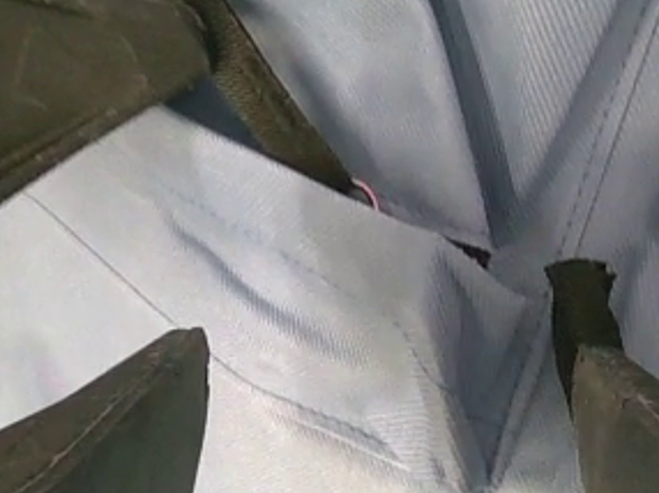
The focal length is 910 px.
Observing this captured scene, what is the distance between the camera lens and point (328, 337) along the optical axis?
18.6 centimetres

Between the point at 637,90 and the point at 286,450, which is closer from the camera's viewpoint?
the point at 637,90

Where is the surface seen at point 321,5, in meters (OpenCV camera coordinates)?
(-0.001, -0.044, 0.165)

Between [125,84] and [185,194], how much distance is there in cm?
4.5

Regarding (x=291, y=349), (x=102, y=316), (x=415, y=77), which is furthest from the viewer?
(x=102, y=316)

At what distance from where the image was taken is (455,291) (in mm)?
164

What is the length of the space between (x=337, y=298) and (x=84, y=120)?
5.8cm

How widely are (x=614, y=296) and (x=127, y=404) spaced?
0.314 ft

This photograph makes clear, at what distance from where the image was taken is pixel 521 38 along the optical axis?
156 mm

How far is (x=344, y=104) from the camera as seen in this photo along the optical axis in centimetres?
17.1

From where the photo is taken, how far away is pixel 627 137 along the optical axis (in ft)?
0.525

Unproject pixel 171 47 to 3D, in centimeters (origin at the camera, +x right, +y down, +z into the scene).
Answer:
(-2.8, -3.5, 16.3)

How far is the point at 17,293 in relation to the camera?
301 mm

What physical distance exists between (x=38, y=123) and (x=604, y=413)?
105mm

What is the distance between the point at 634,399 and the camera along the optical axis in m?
0.110

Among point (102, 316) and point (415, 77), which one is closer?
point (415, 77)

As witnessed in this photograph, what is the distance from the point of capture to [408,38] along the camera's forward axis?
15.9 cm

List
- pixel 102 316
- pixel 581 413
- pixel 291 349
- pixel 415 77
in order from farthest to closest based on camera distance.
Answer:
pixel 102 316, pixel 291 349, pixel 415 77, pixel 581 413

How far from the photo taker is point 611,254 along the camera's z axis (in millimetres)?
165

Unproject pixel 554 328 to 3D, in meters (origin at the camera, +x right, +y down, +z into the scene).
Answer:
(0.042, 0.015, 0.165)

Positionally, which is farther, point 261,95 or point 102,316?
point 102,316

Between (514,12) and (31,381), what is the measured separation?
0.220 meters

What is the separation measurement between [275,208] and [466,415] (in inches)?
2.19
